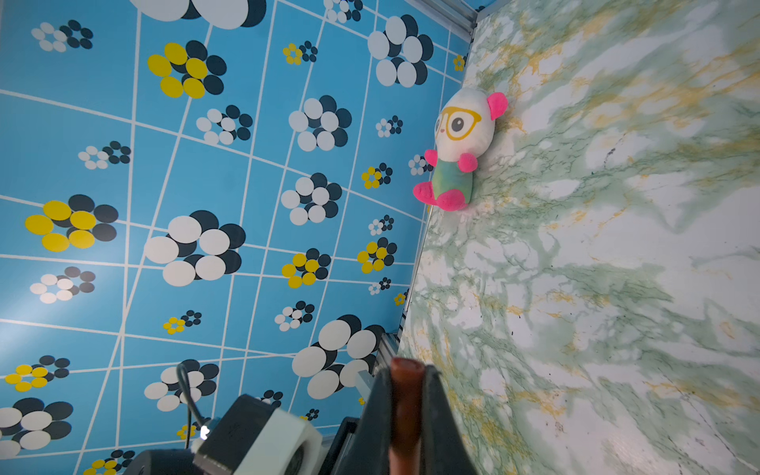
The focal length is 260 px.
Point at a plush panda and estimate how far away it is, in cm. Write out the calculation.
Location: (465, 124)
Edges: (435, 137), (480, 155)
Size in the image = √((480 - 435)² + (155 - 137)²) = 48 px
True size ≈ 8.0 cm
Depth = focal length × true size / size in the image = 260 × 8.0 / 48 = 43.3 cm
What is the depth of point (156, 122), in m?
0.413
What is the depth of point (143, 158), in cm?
41.7
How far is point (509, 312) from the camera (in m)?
0.375
